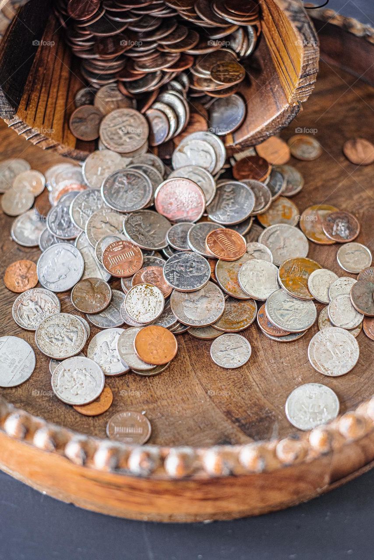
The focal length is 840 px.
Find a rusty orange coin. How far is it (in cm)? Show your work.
Pixel: (297, 276)
Endpoints: (295, 297), (299, 257)
Span in the image = √((299 - 295)² + (297 - 257)²) = 40 px
True span ≈ 1.9 cm
Depth = focal length × true span / span in the image = 840 × 1.9 / 40 = 39.9 cm
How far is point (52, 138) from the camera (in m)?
0.421
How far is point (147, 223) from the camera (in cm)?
41.0
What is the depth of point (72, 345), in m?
0.380
